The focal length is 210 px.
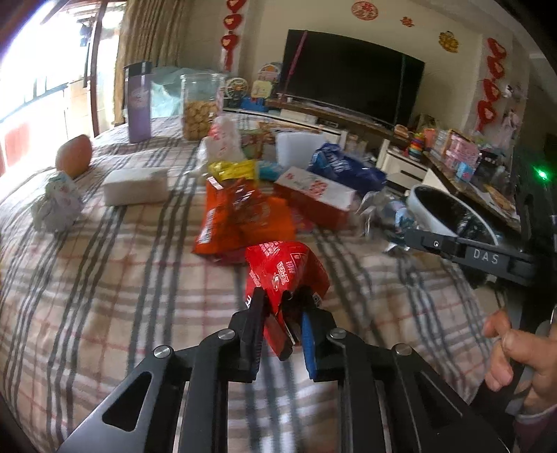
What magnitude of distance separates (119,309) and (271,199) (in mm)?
148

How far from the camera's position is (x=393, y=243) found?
0.686 feet

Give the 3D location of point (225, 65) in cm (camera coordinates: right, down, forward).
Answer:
(-58.6, -184.1, 166.1)

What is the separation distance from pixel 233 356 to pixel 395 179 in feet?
5.974

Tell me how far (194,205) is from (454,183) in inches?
42.23

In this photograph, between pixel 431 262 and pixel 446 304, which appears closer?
pixel 446 304

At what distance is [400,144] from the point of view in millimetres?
1412

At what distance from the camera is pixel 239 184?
0.172 meters

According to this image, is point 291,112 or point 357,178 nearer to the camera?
point 357,178

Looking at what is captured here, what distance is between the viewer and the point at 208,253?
164 mm

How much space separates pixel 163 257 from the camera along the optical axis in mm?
159

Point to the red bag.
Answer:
[282,268]

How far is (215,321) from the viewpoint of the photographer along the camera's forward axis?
0.422 ft

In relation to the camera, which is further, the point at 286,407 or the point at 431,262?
the point at 431,262

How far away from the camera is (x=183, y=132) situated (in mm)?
381

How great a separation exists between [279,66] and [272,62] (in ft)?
0.340

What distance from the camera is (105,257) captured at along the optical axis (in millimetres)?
143

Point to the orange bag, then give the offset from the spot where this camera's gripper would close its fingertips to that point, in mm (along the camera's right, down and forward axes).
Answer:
[240, 216], offset (-31, -53, 32)

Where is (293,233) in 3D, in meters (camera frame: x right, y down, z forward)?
(0.010, -0.005, 0.172)
